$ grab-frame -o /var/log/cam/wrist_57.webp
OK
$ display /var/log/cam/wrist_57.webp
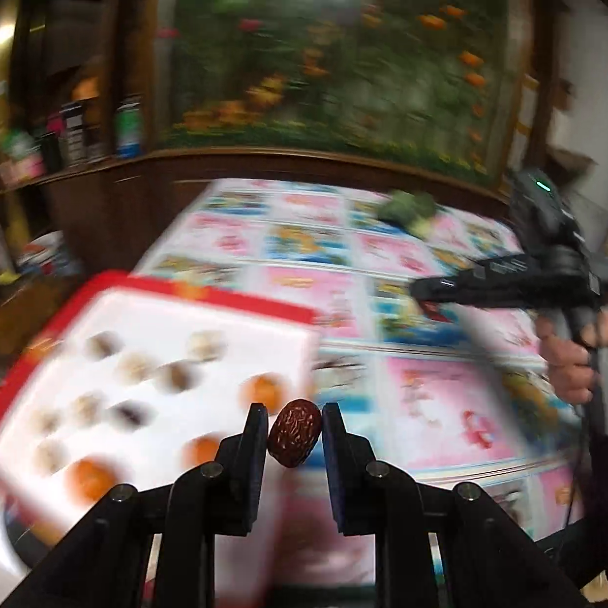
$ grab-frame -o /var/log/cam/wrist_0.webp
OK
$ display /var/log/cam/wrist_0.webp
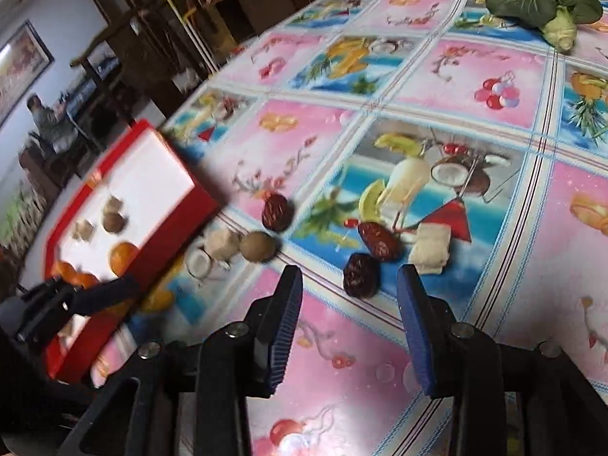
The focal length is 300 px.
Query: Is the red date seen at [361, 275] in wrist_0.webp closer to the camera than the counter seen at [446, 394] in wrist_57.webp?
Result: yes
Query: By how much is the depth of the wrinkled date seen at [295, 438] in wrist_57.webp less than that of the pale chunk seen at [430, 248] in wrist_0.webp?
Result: 32 millimeters
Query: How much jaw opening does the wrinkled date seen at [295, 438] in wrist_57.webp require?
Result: 18 millimeters
